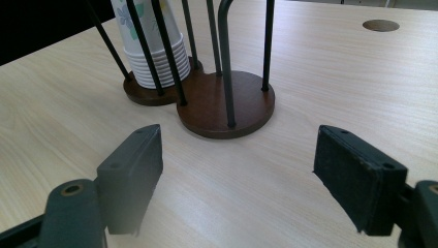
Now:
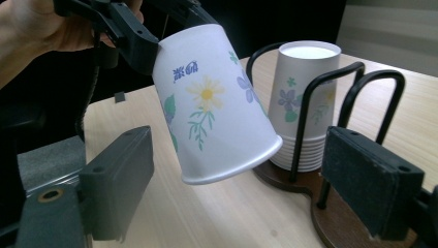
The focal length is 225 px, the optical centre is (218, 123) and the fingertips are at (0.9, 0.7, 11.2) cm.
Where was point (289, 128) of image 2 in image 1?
[137, 45]
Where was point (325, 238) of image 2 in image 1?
[188, 125]
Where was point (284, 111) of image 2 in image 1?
[128, 29]
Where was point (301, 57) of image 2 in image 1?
out of view
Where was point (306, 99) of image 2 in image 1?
[132, 11]
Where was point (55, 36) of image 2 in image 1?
out of view
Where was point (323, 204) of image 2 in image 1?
[185, 101]
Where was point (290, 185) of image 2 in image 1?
[160, 98]
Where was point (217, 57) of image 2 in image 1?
out of view
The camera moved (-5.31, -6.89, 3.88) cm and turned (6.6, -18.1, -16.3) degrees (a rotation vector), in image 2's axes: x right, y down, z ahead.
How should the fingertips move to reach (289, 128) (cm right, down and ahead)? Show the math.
Same point in image 1: (137, 45)
Lens distortion: small
Corrected for the turn = (137, 45) rotated by (-6.6, 18.1, 16.3) degrees = (231, 67)
Parallax in y = 67 − 128 = -61 px
Pixels from centre = 67 − 123 = -56 px
Depth = (focal length × move down − pixels from centre × move ahead) / parallax = (225 × (-6.89) − (-56) × 3.88) / (-61) = (-1550.25 − (-217.28)) / (-61) = -1332.97 / (-61) = 21.9 cm
Right of the camera = (x − centre x) × depth / focal length = (289 − 218) × 21.9 / 225 = 6.9 cm
Down from the camera = (y − centre y) × depth / focal length = (128 − 123) × 21.9 / 225 = 0.5 cm
From the fingertips = (right, down, depth) − fingertips = (6.9, 0.5, 21.9) − (0.9, 0.7, 11.2) = (6.0, -0.2, 10.7) cm
Between the fingers? no
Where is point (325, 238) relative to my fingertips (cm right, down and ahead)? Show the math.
Same point in image 1: (188, 125)
Lens distortion: small
Corrected for the turn = (188, 125) rotated by (-6.6, 18.1, 16.3) degrees = (256, 153)
Parallax in y = 153 − 238 = -85 px
Pixels from centre = 153 − 123 = 30 px
Depth = (focal length × move down − pixels from centre × move ahead) / parallax = (225 × (-6.89) − 30 × 3.88) / (-85) = (-1550.25 − 116.4) / (-85) = -1666.65 / (-85) = 19.6 cm
Right of the camera = (x − centre x) × depth / focal length = (325 − 218) × 19.6 / 225 = 9.3 cm
Down from the camera = (y − centre y) × depth / focal length = (238 − 123) × 19.6 / 225 = 10.0 cm
From the fingertips = (right, down, depth) − fingertips = (9.3, 10.0, 19.6) − (0.9, 0.7, 11.2) = (8.4, 9.3, 8.4) cm
Between the fingers? no
